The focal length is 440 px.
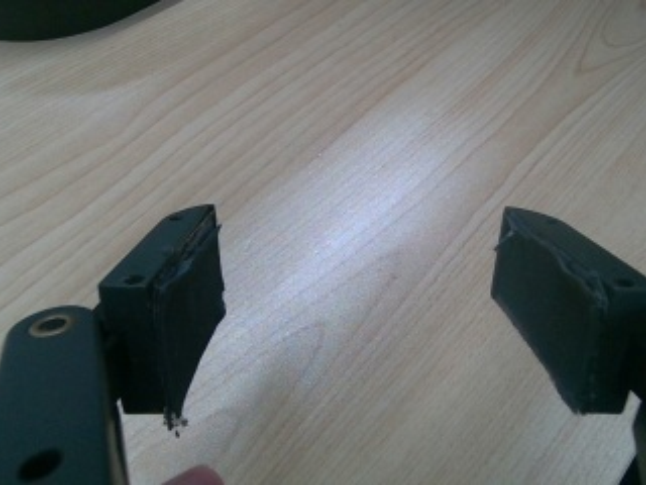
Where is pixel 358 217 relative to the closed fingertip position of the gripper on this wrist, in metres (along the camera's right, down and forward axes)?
(0.007, -0.005, 0.067)

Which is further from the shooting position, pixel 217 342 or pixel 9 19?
pixel 9 19

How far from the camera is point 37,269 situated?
16.2 centimetres

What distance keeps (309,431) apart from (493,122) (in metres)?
0.153

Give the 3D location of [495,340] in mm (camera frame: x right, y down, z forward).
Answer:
(61, 35, 153)

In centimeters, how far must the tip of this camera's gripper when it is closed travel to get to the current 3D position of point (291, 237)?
6.5

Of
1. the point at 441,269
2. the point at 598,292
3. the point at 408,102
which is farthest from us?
the point at 408,102

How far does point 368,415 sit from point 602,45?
0.220 metres

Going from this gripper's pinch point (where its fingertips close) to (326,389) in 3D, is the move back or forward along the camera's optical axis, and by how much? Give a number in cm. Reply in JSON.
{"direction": "forward", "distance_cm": 3.7}

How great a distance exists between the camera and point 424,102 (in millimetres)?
202

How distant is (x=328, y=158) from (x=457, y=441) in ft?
0.386

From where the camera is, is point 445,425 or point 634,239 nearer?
point 445,425

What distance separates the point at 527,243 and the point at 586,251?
1.2 centimetres

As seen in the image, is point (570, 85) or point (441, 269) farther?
point (570, 85)

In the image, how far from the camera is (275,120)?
196 millimetres

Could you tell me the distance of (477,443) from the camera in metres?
0.138

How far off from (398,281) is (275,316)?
4.7 cm

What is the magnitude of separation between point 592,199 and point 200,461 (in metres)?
0.179

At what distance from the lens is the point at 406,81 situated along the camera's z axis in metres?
0.208

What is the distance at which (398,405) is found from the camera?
143mm

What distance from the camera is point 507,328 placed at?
0.509 ft

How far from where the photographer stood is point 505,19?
23.0cm

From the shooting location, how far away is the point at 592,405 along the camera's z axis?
0.078 meters

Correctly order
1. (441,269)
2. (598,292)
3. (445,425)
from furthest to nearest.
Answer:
1. (441,269)
2. (445,425)
3. (598,292)

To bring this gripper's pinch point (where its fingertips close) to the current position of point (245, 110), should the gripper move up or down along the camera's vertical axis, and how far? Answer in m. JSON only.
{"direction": "up", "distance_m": 0.055}

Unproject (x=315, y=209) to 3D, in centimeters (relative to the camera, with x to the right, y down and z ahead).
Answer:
(-0.3, -1.3, 17.6)

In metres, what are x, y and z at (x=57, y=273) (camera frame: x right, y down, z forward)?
(-0.097, 0.011, 0.162)
